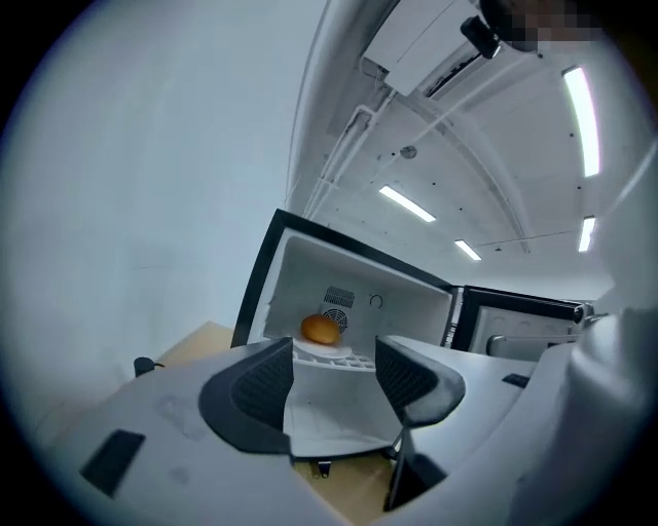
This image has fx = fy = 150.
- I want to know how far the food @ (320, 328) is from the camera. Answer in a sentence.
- Seen from the camera, the food @ (320, 328) lies at a depth of 323 millimeters.
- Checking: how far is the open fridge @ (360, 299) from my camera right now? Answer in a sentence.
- The open fridge @ (360, 299) lies at roughly 441 millimeters from the camera.
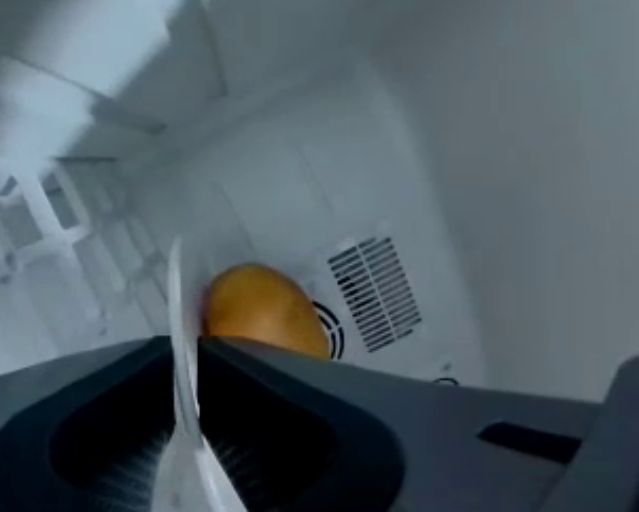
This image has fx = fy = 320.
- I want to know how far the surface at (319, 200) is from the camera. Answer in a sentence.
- Seen from the camera, the surface at (319, 200) lies at a depth of 215 millimeters.
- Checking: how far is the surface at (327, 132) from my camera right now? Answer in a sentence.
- The surface at (327, 132) lies at roughly 203 millimeters from the camera.
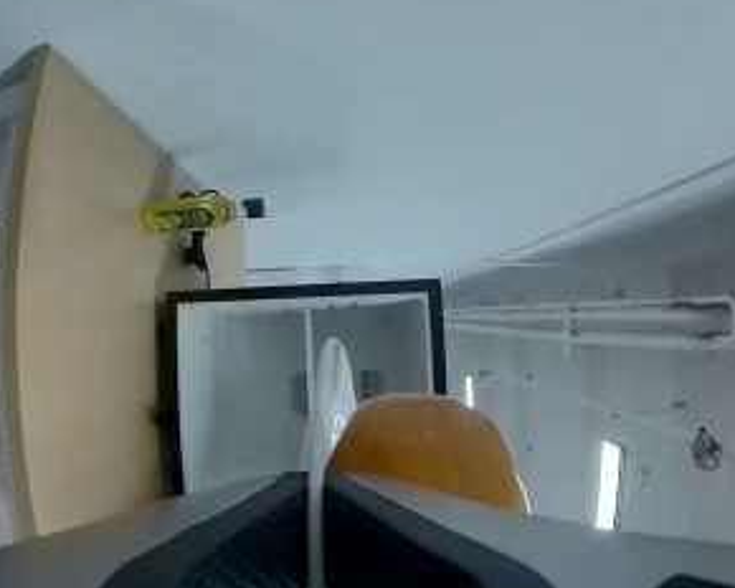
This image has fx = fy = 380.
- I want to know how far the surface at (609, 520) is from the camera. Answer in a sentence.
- Seen from the camera, the surface at (609, 520) lies at a depth of 2056 millimeters.
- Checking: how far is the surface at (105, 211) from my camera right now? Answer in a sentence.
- The surface at (105, 211) lies at roughly 442 millimeters from the camera.
